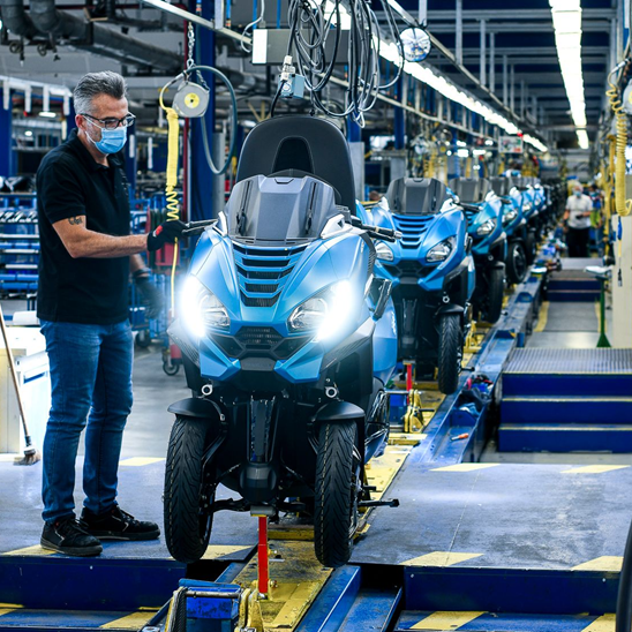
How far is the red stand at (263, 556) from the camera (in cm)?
362.7
